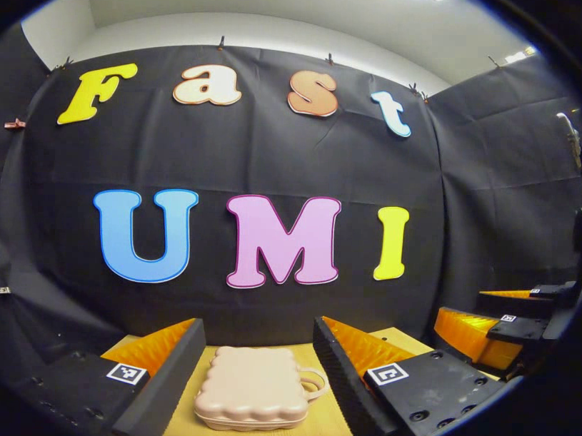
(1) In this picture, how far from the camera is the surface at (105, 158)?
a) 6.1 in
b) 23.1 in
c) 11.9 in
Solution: b
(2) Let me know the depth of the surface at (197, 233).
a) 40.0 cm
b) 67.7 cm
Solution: b
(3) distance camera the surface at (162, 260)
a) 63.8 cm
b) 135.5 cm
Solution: a
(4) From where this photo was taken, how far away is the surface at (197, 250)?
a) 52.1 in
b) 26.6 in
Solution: b
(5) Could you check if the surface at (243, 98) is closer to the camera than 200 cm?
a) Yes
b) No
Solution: a
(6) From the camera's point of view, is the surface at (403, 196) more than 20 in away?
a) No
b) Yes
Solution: b
